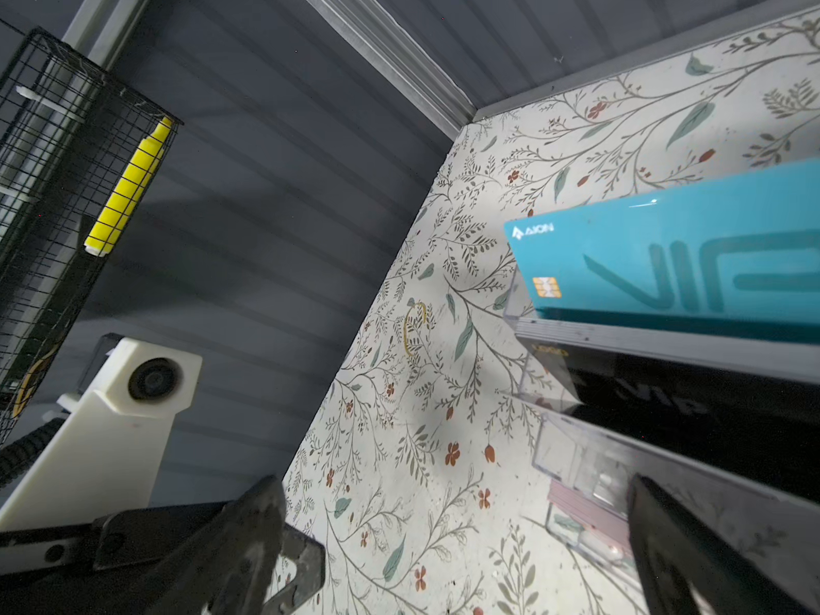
Operator: Align with the black credit card near column 731, row 425: left or right?
[1] right
[2] left
Robot: 1
Operator: in gripper frame, up/down to the black credit card near column 731, row 425?
Robot: up 16 mm
Operator: Along the tool's pointing axis, how far past the tip is the black credit card near column 731, row 425?
Robot: 8 mm
